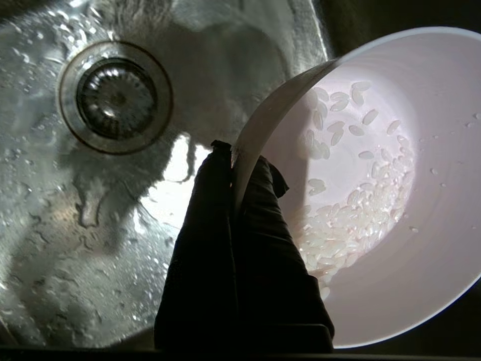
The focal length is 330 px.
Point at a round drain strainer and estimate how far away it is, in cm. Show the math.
Location: (114, 83)
Endpoints: (59, 97), (171, 97)
Size in pixels = 171 − 59 = 112 px
Real size ≈ 11.1 cm
Distance = focal length × real size / size in pixels = 330 × 11.1 / 112 = 32.7 cm
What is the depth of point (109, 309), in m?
0.40
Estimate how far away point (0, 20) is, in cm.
29.4
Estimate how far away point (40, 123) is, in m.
0.33
